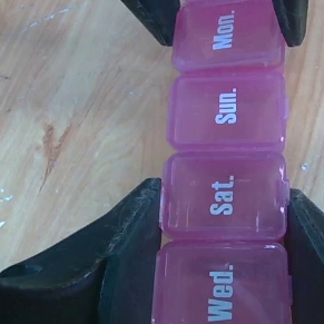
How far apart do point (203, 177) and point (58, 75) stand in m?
0.098

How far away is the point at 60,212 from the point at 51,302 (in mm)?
121

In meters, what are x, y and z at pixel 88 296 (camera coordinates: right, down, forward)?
(-0.011, 0.021, 0.071)

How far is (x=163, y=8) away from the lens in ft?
0.475

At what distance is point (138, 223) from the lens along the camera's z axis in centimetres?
10.8

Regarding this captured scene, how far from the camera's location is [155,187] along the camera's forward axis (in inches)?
5.49

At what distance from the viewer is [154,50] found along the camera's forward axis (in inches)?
7.57

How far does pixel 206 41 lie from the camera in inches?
5.78

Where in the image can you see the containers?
(226, 108)

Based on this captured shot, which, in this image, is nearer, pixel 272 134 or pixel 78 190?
pixel 272 134

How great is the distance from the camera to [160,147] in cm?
17.4

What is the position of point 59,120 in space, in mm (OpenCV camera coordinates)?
(-43, -18, 192)

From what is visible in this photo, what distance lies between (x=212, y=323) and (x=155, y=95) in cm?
9.7

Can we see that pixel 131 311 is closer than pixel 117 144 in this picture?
Yes

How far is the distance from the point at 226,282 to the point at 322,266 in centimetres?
4.4

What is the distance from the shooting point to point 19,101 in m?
0.202

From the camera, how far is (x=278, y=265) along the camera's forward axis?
0.122 meters

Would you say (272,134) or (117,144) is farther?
(117,144)
